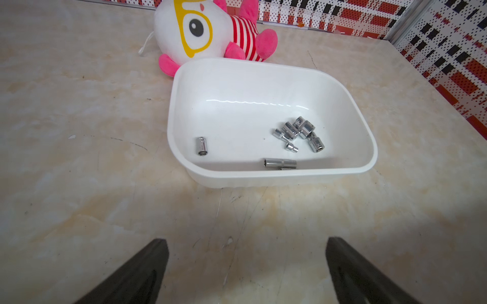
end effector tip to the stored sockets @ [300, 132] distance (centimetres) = 21.2
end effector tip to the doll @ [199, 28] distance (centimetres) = 27.3
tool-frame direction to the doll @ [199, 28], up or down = up
